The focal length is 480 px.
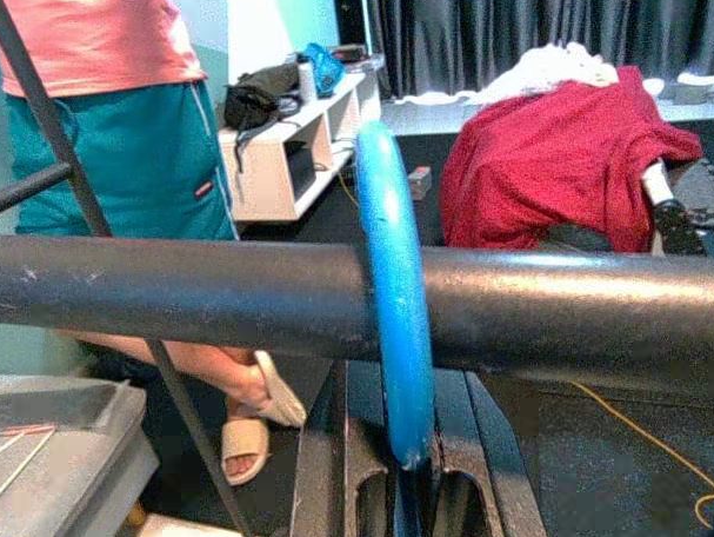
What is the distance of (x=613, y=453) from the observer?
3.027 ft

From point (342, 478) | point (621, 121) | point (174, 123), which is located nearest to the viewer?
point (342, 478)

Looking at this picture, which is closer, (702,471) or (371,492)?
(371,492)

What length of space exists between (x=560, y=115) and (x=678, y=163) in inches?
11.27

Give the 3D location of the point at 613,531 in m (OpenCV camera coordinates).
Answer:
(0.434, 0.445, 0.810)

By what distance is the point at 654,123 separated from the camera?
109.3cm

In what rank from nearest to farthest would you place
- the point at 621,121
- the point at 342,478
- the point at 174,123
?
the point at 342,478 < the point at 174,123 < the point at 621,121

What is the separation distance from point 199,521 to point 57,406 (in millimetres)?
357

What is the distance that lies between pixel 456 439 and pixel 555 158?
1116 mm

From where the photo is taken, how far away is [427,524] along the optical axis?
2.96 inches

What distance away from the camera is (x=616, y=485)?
872mm

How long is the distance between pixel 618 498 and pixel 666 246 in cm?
47.5

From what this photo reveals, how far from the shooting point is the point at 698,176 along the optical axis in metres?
0.998

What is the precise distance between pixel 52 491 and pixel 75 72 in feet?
2.116

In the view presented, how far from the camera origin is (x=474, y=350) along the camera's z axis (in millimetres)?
81

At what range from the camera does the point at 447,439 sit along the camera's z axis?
7.1 cm

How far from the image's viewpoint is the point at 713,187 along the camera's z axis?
96.8cm

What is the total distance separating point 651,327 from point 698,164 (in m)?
1.214

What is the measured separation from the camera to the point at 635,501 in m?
0.846

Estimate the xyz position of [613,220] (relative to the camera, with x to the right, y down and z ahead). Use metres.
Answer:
(0.526, -0.098, 0.972)

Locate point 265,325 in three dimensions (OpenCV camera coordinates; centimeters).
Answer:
(-1.7, 1.0, 8.7)

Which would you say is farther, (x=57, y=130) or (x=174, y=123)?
(x=174, y=123)
